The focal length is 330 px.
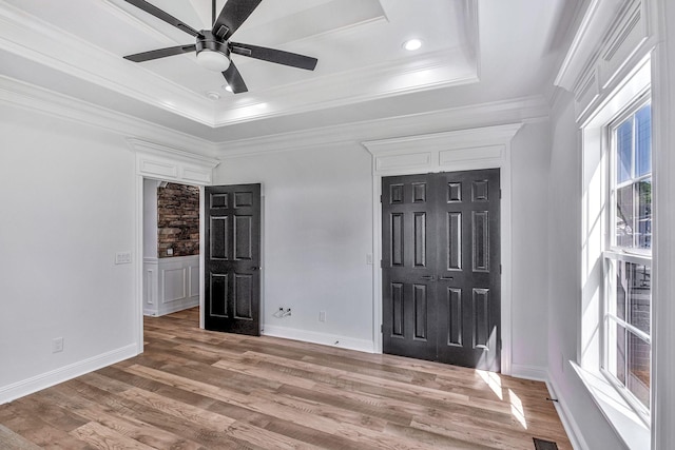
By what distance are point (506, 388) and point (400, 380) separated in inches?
36.9

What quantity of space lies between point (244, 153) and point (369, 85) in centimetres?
219

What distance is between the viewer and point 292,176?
4246mm

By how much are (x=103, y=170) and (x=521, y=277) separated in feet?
14.3

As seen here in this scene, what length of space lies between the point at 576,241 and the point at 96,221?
423 centimetres

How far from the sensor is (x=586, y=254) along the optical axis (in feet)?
6.73

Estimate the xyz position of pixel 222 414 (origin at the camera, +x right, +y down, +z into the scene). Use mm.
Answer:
(-888, 1459, 2525)

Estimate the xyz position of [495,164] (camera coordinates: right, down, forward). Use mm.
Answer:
(1576, -601, 3285)

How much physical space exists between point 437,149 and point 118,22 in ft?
9.68

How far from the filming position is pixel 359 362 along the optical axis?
11.5 ft

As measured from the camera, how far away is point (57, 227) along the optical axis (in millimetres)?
3053

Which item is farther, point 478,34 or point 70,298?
point 70,298

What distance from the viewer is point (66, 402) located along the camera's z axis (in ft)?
8.89

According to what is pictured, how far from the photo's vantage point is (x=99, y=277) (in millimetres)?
3395

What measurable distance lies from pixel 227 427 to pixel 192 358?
1.45 meters

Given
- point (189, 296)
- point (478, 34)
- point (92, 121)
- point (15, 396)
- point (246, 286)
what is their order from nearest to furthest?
point (478, 34)
point (15, 396)
point (92, 121)
point (246, 286)
point (189, 296)

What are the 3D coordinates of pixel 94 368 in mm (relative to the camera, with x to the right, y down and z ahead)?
(-2445, 1443, 3305)

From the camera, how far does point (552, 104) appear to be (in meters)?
2.99

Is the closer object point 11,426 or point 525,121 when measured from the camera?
point 11,426

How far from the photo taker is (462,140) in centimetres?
339

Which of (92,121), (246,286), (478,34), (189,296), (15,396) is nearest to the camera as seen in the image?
(478,34)

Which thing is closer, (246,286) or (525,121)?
(525,121)

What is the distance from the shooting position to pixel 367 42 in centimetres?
266
